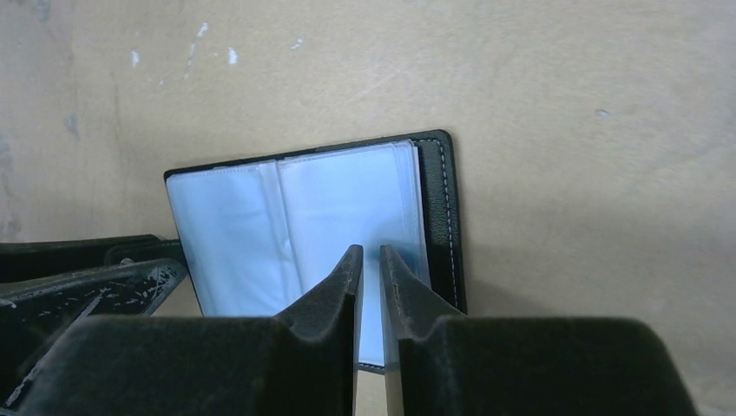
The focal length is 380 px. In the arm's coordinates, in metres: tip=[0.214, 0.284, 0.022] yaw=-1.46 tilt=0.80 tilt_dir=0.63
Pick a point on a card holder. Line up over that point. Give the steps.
Card holder: pixel (272, 211)
Where the gripper would land: (384, 244)
Gap right in the picture ≈ -0.053 m
Gap up in the picture ≈ 0.010 m
Picture right, in the arm's axes = (cos(yaw), sin(yaw)) = (cos(-1.46), sin(-1.46)) = (0.111, -0.994)
Picture up, in the arm's axes = (-sin(yaw), cos(yaw)) = (0.994, 0.111)
Move = gap right * picture right + gap up * picture up = -0.053 * (0.111, -0.994) + 0.010 * (0.994, 0.111) = (0.004, 0.054) m
Goal = tip + move = (0.214, 0.284) + (0.004, 0.054) = (0.218, 0.338) m
Distance to move = sqrt(0.004^2 + 0.054^2) = 0.054 m
Lined up already (within 0.02 m)? 0.054 >= 0.02, so no
